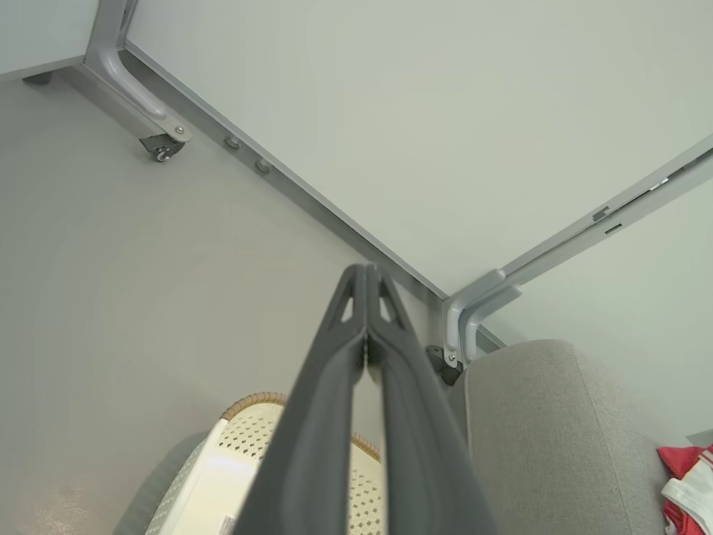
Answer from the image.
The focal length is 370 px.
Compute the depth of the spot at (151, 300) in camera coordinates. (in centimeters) Roughly 54.8 cm.
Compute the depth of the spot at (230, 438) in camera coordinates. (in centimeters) Roughly 46.3 cm.
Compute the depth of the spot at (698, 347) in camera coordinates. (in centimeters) Roughly 94.5 cm.
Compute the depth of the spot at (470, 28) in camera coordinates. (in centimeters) Roughly 58.7 cm.
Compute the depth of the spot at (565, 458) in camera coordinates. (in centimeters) Roughly 52.0 cm.
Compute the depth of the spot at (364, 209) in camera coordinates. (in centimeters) Roughly 84.5 cm.
